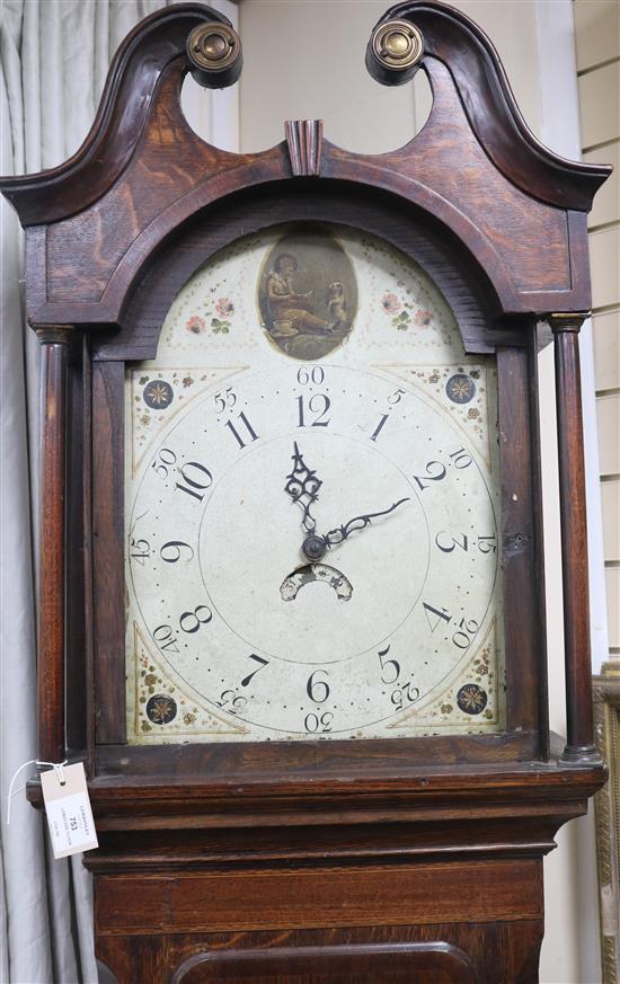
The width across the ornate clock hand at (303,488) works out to 0.03 m.
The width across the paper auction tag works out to 0.03 m.
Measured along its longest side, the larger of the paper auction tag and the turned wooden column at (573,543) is the turned wooden column.
